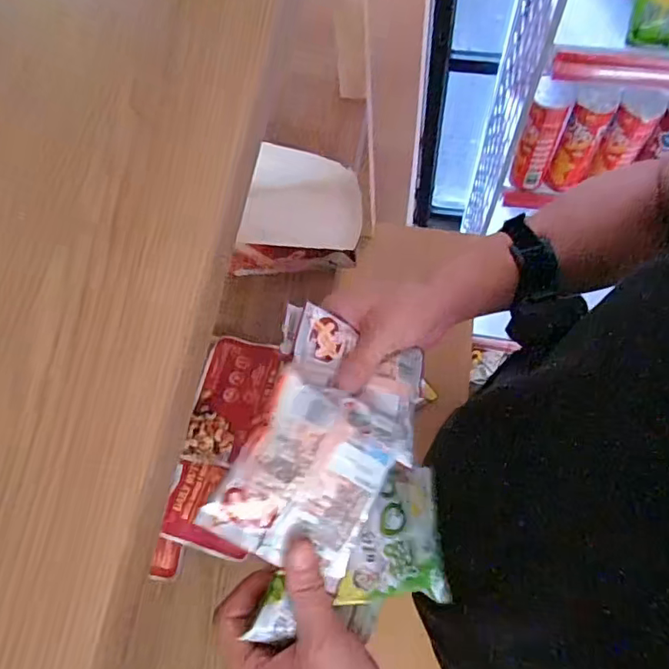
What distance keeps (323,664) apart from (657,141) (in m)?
0.904

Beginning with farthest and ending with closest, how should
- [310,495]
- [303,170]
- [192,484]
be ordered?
[303,170] > [192,484] > [310,495]

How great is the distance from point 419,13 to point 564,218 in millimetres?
995

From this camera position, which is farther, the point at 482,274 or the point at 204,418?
the point at 204,418

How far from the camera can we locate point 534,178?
3.221 feet

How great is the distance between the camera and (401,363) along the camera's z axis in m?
0.439

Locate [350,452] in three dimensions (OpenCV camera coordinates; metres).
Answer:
(0.011, 0.079, 0.372)

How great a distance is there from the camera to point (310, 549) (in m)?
0.356

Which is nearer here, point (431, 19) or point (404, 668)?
point (404, 668)

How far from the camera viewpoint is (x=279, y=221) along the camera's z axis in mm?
684

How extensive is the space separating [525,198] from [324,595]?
0.885m

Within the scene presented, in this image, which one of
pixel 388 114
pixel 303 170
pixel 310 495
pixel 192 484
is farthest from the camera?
pixel 388 114

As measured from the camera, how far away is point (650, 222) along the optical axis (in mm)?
424

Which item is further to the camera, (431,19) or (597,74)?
(431,19)

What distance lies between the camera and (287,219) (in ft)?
2.234

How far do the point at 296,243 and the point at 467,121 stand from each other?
1.382 metres

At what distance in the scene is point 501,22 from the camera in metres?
1.151

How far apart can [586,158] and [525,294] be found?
23.87 inches

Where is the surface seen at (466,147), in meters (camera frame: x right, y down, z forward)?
(0.480, -0.680, 1.929)

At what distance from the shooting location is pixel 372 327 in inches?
17.22

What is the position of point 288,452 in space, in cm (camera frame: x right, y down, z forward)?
(-2.9, 7.6, 36.1)

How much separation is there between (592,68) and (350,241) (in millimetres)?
429

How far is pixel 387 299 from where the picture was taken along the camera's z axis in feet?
1.473
